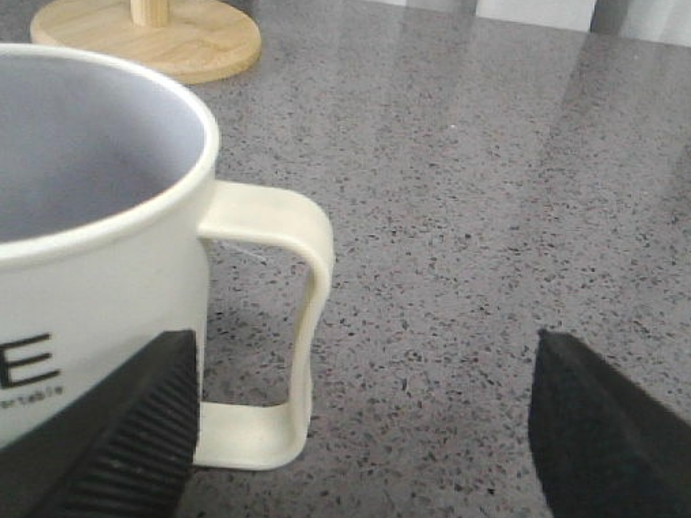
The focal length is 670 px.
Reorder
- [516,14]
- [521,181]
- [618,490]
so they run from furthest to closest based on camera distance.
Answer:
[516,14], [521,181], [618,490]

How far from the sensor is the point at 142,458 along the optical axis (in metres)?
0.088

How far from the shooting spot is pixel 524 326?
0.815 ft

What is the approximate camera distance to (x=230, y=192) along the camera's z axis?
13.8cm

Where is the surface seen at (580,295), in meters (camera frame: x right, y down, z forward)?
(0.094, 0.015, 0.267)

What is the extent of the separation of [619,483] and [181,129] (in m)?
0.114

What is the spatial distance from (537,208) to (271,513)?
7.74 inches

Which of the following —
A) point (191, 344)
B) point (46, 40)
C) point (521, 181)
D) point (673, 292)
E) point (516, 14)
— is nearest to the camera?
point (191, 344)

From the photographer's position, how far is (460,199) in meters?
0.313

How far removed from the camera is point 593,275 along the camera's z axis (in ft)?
0.915

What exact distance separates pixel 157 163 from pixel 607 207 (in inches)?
9.29

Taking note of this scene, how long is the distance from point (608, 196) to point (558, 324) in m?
0.111

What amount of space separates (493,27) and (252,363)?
0.399 m

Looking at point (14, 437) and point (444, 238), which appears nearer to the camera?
point (14, 437)

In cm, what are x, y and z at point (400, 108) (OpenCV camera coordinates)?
(3.2, -8.8, 38.3)

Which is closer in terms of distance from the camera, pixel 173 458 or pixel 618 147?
pixel 173 458

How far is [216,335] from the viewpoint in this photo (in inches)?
8.90

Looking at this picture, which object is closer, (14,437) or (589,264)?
(14,437)

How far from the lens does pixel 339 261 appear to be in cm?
26.5

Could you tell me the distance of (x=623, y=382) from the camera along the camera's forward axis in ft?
0.301

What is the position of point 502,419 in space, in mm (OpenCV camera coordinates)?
(49, 50, 213)

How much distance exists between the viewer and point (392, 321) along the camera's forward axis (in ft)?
0.793

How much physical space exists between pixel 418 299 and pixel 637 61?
1.153 feet
